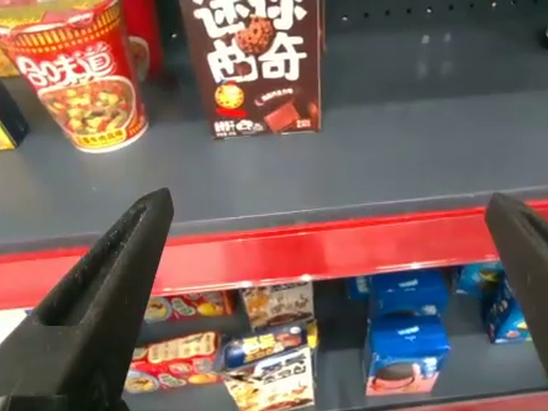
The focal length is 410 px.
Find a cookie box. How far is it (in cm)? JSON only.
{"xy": [254, 62], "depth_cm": 28.8}
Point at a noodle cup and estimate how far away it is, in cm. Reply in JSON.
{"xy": [64, 62], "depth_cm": 27.4}
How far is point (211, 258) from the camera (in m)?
0.278
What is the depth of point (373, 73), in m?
0.398
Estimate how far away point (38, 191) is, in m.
0.307
